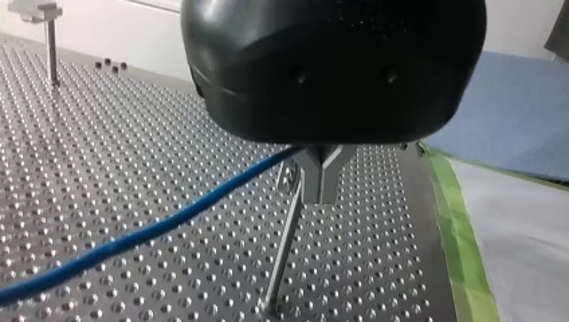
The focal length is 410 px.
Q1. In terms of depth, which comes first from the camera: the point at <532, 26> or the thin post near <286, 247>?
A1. The thin post near <286, 247>.

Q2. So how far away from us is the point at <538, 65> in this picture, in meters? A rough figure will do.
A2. 1.01 meters.

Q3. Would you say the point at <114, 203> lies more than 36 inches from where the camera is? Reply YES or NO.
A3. NO.

